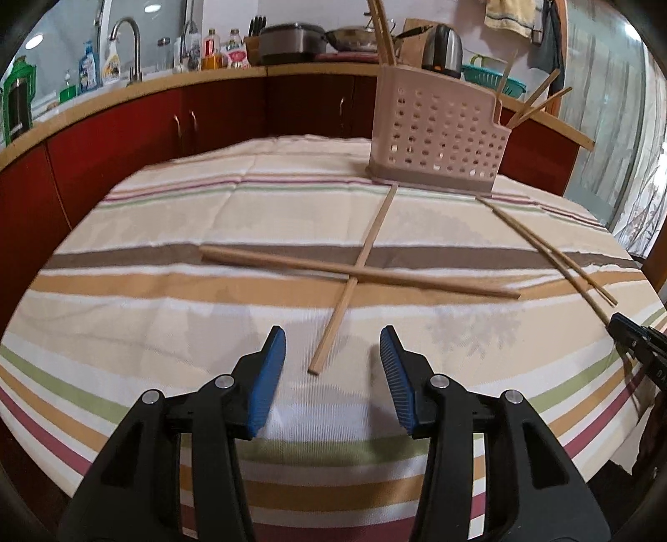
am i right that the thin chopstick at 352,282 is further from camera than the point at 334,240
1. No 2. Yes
1.
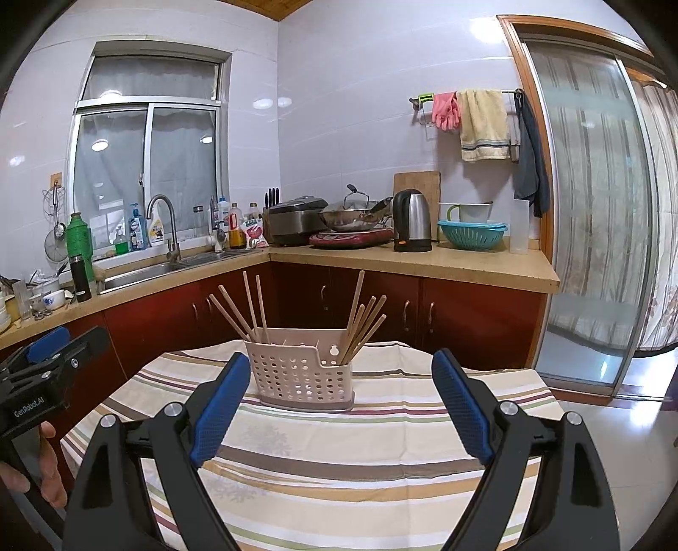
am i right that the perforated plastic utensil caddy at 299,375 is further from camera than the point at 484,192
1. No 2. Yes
1.
